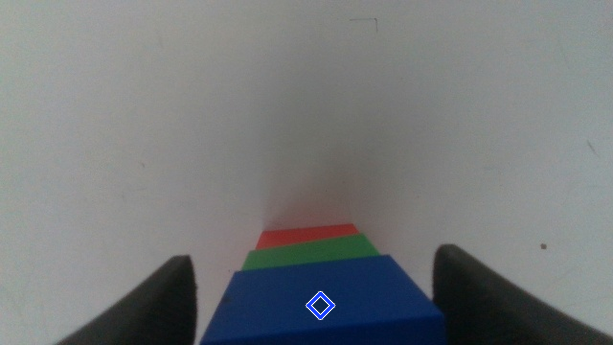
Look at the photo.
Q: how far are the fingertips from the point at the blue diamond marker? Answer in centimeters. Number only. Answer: 0.6
